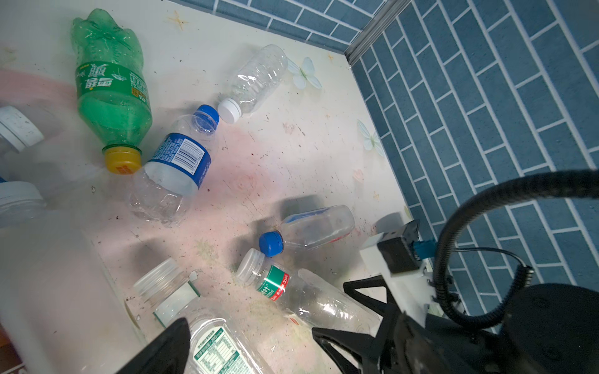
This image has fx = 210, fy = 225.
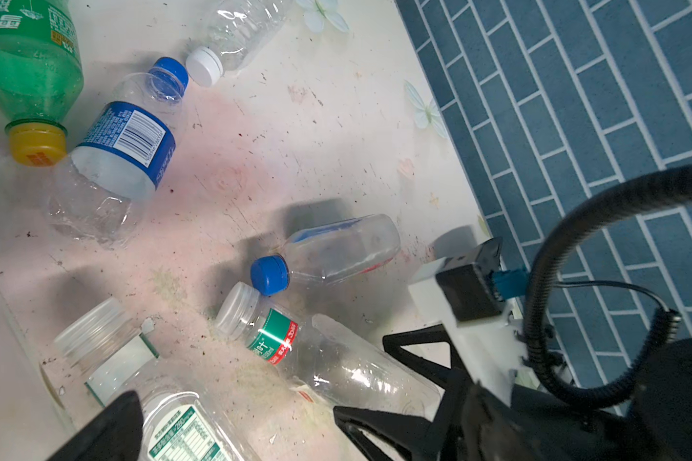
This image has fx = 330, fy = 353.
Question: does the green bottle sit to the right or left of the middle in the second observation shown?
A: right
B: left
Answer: B: left

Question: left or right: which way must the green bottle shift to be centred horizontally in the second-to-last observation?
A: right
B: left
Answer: A: right

